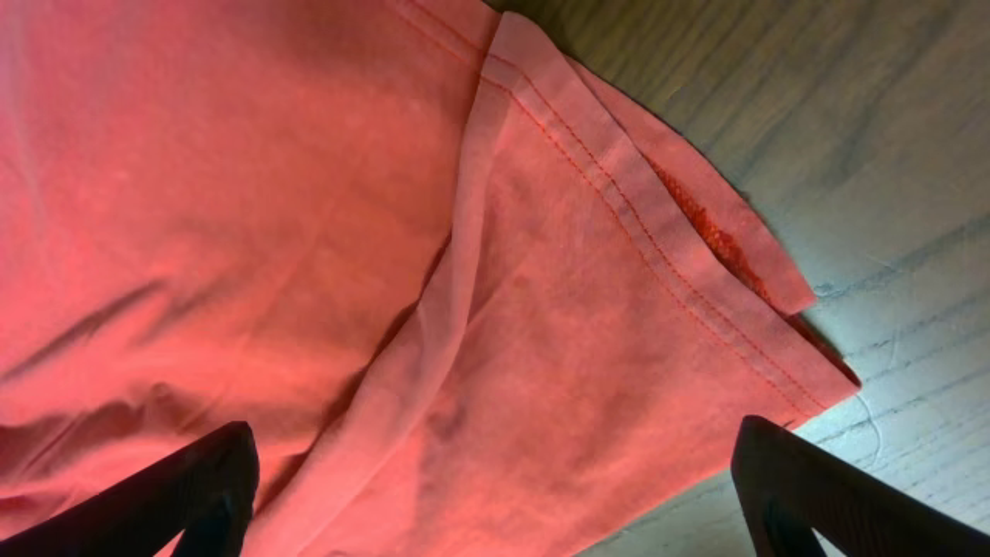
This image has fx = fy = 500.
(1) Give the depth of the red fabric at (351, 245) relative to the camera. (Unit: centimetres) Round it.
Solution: About 20 cm
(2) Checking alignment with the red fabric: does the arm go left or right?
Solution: Left
